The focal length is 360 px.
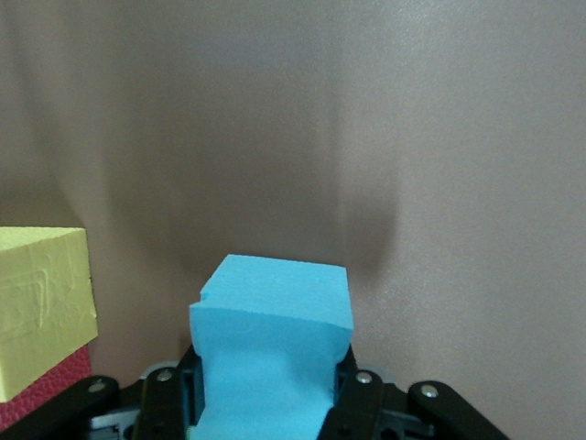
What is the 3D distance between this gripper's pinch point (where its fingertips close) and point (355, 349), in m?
0.047

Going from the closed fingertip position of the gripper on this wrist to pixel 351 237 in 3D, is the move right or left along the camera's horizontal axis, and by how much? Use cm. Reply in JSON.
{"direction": "right", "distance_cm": 3.7}

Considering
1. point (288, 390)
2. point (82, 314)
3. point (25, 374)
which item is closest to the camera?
point (288, 390)

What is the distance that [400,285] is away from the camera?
0.578 ft

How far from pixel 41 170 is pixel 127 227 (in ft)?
0.182

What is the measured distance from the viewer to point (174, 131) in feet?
0.575

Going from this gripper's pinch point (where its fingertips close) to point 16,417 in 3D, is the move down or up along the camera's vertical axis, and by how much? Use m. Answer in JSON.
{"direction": "down", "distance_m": 0.024}

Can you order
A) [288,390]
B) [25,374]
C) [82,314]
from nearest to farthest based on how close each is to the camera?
[288,390], [25,374], [82,314]

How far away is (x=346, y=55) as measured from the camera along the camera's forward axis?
0.160 m

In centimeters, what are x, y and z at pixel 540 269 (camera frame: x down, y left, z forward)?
(2.1, -11.6, 16.7)

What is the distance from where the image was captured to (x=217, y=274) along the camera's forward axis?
0.507 ft

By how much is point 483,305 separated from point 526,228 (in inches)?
1.65

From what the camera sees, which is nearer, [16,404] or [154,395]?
[154,395]

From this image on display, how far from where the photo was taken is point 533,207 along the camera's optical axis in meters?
0.163

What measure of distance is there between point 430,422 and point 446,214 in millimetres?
98

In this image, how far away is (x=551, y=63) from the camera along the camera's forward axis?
0.151 metres

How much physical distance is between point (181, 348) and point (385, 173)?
14.4cm

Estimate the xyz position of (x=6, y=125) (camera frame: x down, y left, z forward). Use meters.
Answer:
(-0.052, 0.152, 0.185)

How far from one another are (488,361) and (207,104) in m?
0.190

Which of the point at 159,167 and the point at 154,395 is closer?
the point at 154,395

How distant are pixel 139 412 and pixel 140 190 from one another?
4.71 inches

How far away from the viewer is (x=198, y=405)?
0.127 meters

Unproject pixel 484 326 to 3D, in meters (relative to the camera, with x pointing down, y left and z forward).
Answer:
(0.051, -0.094, 0.175)

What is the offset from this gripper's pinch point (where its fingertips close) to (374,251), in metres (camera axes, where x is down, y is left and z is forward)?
(-0.049, -0.049, 0.010)

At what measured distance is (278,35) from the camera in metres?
0.162

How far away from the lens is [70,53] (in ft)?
0.572

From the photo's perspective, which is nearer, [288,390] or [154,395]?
[154,395]
